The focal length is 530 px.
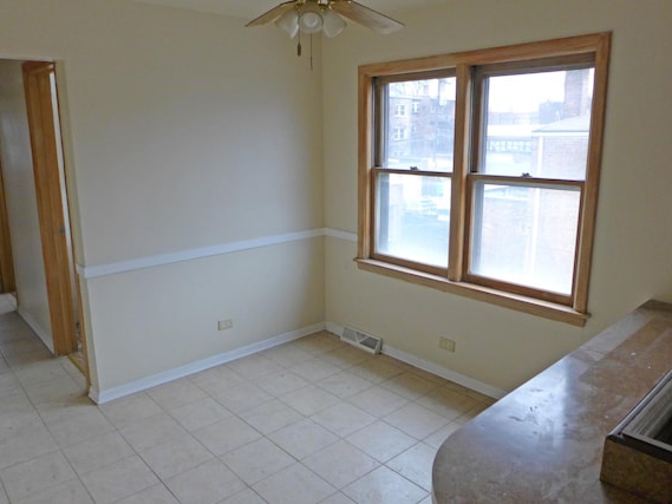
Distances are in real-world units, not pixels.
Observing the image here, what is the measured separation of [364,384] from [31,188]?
9.93 ft

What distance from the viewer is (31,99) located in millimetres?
3774

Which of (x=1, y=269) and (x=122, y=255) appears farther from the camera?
(x=1, y=269)

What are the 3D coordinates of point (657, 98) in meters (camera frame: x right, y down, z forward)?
(1.56, -0.75, 2.62)

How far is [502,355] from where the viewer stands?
137 inches

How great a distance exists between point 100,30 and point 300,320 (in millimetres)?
2674

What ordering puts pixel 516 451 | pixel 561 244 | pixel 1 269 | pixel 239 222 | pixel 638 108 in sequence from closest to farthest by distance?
pixel 516 451 < pixel 638 108 < pixel 561 244 < pixel 239 222 < pixel 1 269

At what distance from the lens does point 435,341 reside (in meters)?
3.89

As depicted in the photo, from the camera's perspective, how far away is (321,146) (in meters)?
4.48

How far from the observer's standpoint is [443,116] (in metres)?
3.66

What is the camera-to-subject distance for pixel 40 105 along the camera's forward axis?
379 cm

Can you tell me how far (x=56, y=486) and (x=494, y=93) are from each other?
3.34 m

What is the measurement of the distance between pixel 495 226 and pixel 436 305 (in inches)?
28.1

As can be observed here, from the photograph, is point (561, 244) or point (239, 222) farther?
point (239, 222)

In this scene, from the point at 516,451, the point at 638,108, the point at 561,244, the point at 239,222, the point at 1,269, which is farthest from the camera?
the point at 1,269

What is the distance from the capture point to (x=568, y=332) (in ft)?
10.2

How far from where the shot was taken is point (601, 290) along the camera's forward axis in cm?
296

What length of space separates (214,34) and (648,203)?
290 centimetres

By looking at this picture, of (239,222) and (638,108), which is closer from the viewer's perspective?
(638,108)

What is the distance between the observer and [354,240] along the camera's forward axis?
14.4 feet

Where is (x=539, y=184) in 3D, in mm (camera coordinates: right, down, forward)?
(1204, -399, 3185)

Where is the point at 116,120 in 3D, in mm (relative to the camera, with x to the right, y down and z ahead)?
(-1388, -828, 3330)

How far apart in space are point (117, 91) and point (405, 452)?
2.78 metres
